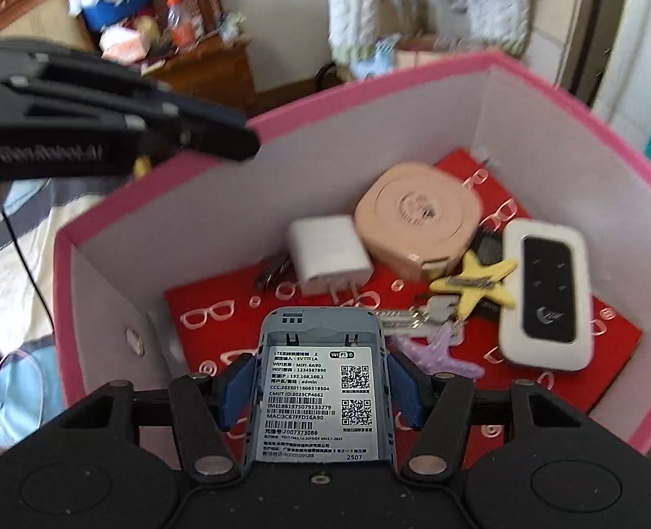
> How much distance lies between point (579,382) and point (47,90), point to point?
[a] 120.6 centimeters [b] 58.4 centimeters [c] 28.2 centimeters [d] 249.3 centimeters
[c]
> How much distance lies between point (509,32) and point (443,298), point to point?
[a] 101.3 centimeters [b] 174.5 centimeters
[a]
> How much distance lies between point (523,296) and point (261,26), point to point?
[a] 138.4 centimeters [b] 217.8 centimeters
[a]
> Need the farther of point (509,32) and point (579,382) from the camera.
[a] point (579,382) [b] point (509,32)
[b]
